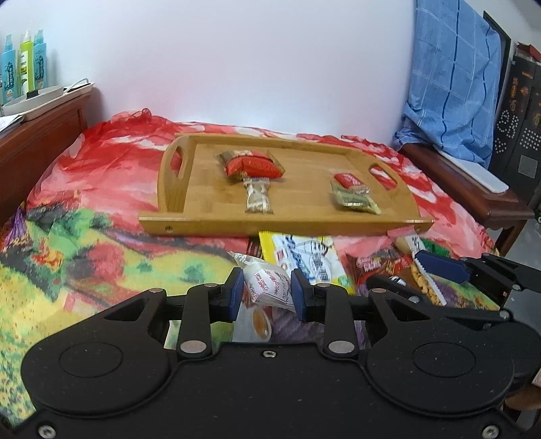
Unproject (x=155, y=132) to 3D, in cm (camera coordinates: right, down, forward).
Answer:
(-24.9, -17.4, 49.1)

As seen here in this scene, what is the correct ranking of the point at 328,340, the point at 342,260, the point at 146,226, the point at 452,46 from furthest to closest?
the point at 452,46 > the point at 342,260 > the point at 146,226 > the point at 328,340

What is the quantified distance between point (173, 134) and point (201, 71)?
0.751 ft

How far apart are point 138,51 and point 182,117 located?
24.1 centimetres

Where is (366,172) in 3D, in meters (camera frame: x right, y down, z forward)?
(0.179, -0.075, 0.438)

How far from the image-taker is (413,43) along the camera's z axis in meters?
0.575

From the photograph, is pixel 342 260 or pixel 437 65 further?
pixel 437 65

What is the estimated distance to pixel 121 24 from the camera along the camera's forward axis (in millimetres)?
444

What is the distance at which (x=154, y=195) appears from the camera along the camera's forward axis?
306mm

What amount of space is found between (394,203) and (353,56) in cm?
50.7

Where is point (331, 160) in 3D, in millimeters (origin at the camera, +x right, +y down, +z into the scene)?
(120, -101, 469)

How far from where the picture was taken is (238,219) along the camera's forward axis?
25.0 cm

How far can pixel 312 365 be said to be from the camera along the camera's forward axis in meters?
0.054

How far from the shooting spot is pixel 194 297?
89 mm

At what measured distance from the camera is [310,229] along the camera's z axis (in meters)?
0.273

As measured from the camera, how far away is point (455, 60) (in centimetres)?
54.9

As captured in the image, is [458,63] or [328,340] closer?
[328,340]

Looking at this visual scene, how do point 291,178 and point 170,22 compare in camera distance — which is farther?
point 170,22

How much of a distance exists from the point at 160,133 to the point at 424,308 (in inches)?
21.61

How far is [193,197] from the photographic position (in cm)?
29.9

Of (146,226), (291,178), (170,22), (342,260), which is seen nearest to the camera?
(146,226)

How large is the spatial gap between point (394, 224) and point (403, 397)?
0.952ft

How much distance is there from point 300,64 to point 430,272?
62.6cm
